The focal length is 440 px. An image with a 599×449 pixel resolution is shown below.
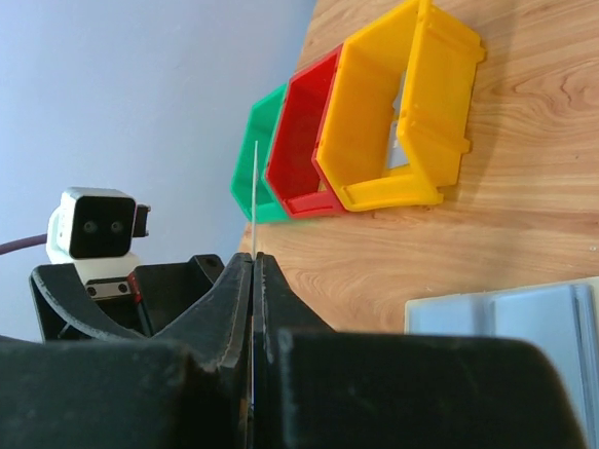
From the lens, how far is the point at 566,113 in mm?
328

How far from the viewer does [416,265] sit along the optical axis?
0.405 meters

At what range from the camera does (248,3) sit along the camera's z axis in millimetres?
792

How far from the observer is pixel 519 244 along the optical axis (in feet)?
1.077

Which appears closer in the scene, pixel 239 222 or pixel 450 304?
pixel 450 304

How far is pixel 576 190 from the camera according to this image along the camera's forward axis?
1.004ft

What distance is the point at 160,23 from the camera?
723 mm

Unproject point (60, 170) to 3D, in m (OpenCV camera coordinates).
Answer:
(-0.385, -0.088, 0.668)

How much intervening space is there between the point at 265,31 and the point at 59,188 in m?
0.465

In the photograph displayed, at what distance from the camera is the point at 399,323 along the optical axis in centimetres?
40.1

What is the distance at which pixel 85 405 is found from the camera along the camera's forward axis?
0.030 meters

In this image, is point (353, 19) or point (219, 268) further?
point (353, 19)

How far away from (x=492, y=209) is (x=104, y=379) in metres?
0.363

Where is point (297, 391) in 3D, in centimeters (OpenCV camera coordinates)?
(0.0, 1.3, 3.3)

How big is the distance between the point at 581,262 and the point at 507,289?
0.166 feet

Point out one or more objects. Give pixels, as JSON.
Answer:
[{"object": "card", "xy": [254, 202]}]

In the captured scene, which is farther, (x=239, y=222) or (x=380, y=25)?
(x=239, y=222)

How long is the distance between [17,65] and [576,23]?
0.704 m
